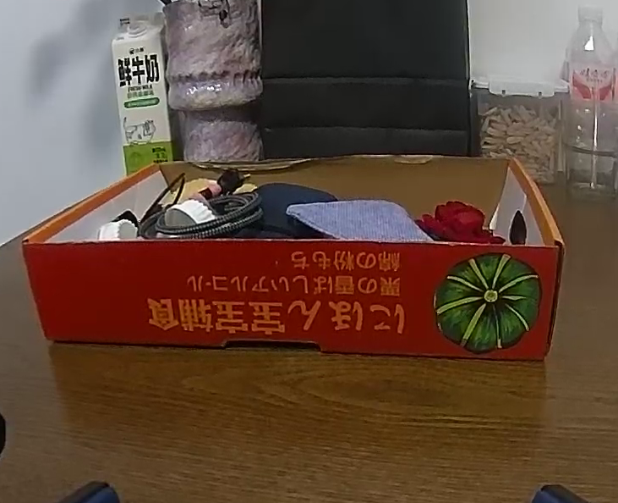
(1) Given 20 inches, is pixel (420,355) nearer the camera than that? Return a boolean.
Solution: true
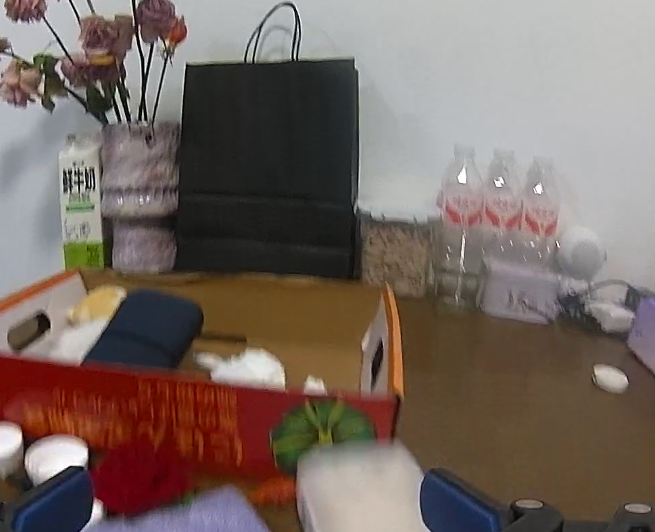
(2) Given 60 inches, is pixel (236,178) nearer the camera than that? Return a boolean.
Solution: true
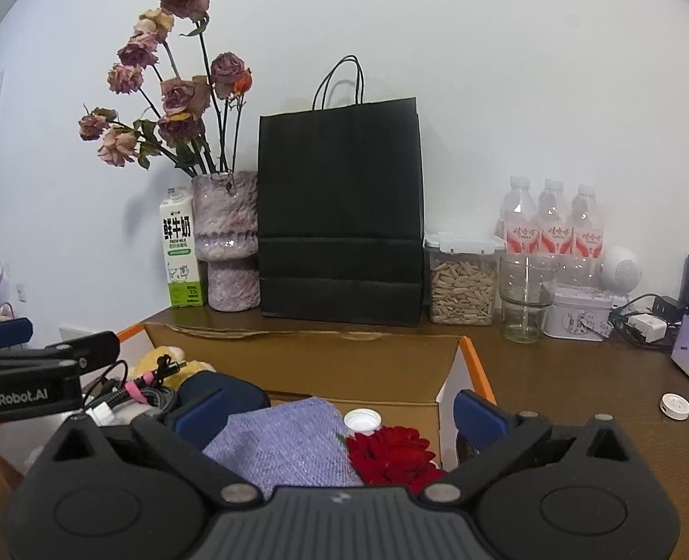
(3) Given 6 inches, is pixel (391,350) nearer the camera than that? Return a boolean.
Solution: false
